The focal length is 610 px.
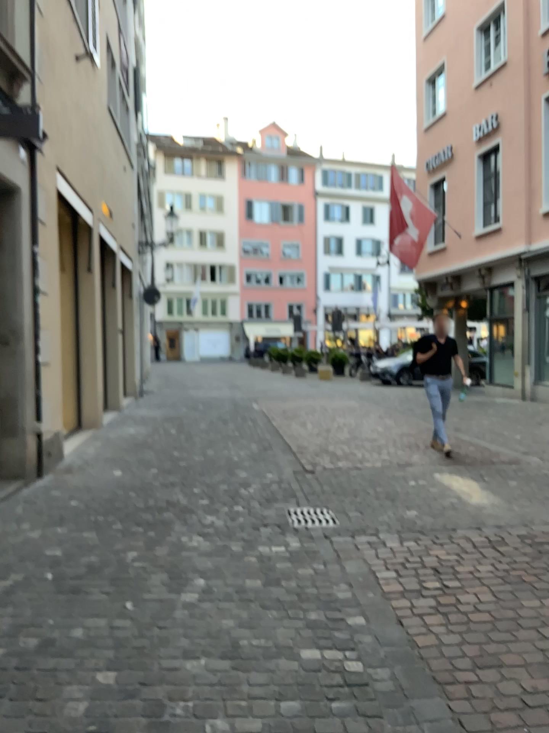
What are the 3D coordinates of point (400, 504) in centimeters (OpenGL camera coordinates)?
(98, -112, -473)

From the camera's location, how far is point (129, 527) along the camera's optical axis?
416 cm

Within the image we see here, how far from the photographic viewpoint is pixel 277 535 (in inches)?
160

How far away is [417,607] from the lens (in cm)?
300

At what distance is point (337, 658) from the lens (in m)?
2.54

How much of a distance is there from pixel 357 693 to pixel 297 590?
893 mm

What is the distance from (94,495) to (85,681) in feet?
8.94

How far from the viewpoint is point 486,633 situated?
2.72 metres

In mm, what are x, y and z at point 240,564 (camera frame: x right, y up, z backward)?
(-192, -1186, -3539)

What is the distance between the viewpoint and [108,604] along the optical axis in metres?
2.97

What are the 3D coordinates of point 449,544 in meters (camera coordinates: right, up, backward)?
(1.10, -1.16, -3.85)

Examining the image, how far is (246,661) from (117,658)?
521 millimetres

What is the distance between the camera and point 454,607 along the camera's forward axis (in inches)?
117

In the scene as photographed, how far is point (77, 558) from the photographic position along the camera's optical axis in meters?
3.57

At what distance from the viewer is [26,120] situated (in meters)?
4.53
